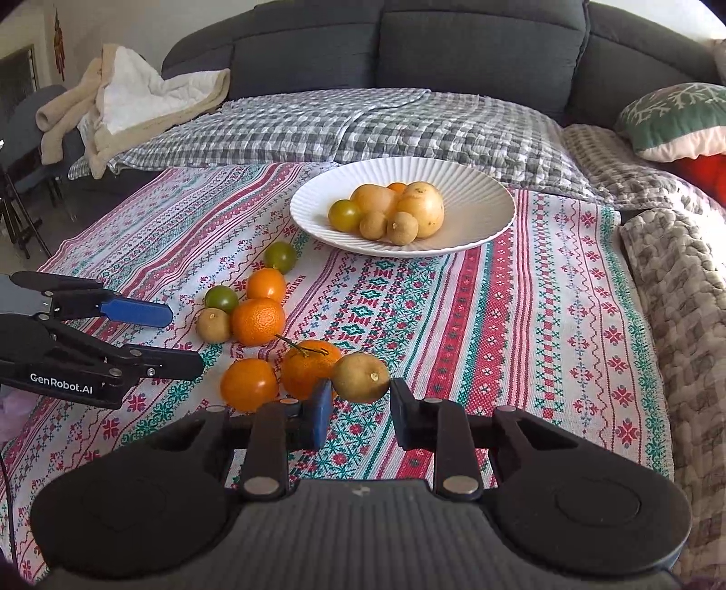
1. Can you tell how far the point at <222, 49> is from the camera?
37.6 inches, roughly.
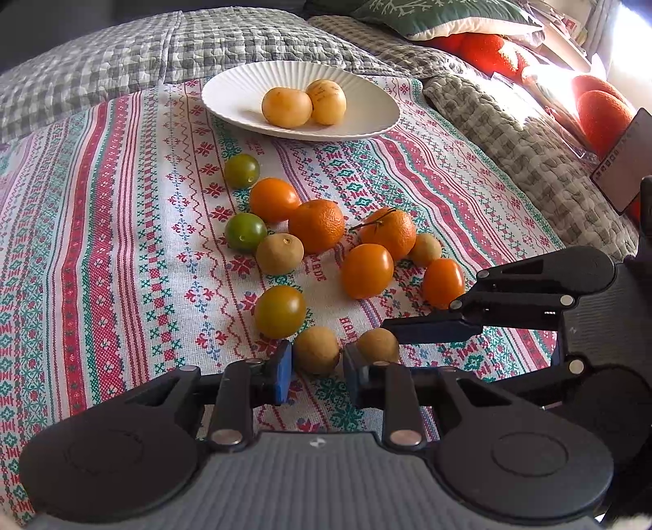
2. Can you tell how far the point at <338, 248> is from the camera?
8.4 inches, roughly.
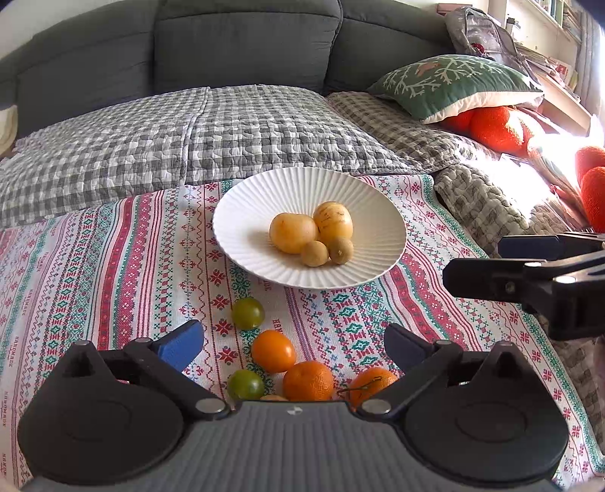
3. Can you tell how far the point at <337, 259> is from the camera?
10.8 inches, roughly.
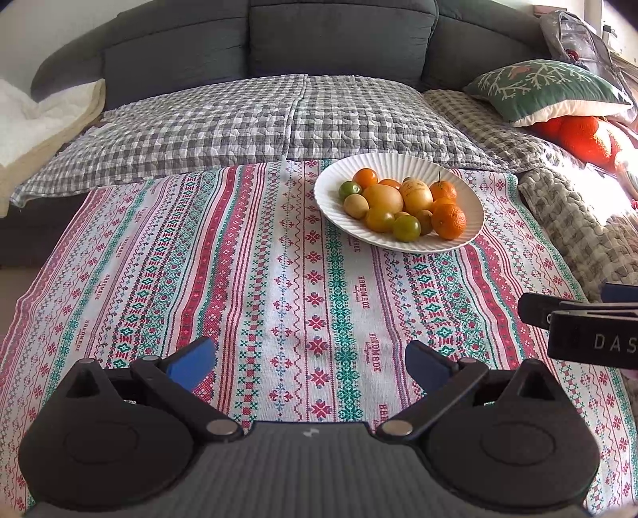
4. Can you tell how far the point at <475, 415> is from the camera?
2.3 inches, roughly.
